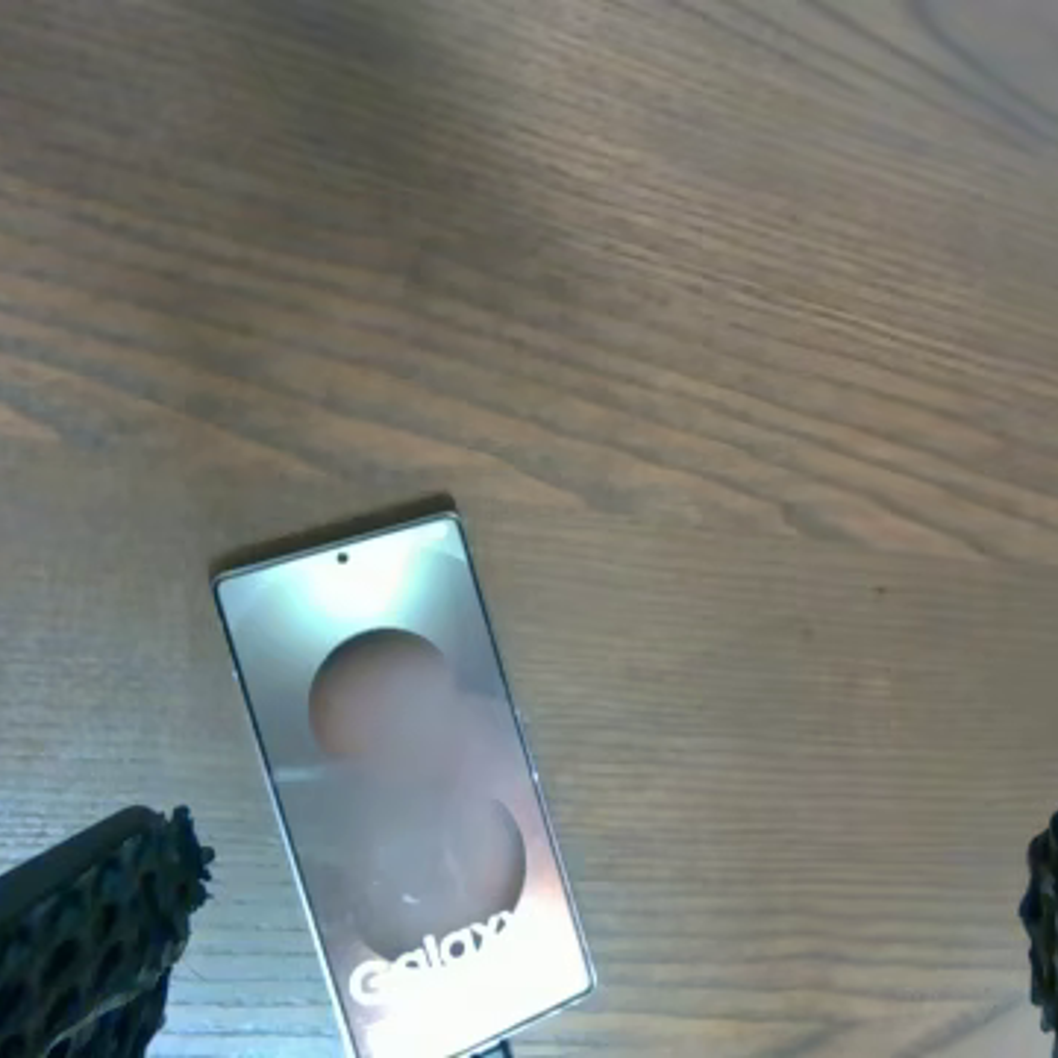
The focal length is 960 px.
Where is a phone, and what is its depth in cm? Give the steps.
Location: (362, 648)
Opposite edges: (285, 830), (530, 759)
Apparent size = √((530 - 285)² + (830 - 759)²) = 255 px
Actual size ≈ 7.5 cm
Distance from the camera = focal length · actual size / apparent size = 960 · 7.5 / 255 = 28.2 cm
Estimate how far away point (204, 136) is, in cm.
29.0
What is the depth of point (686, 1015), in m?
0.329
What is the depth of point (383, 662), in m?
0.288
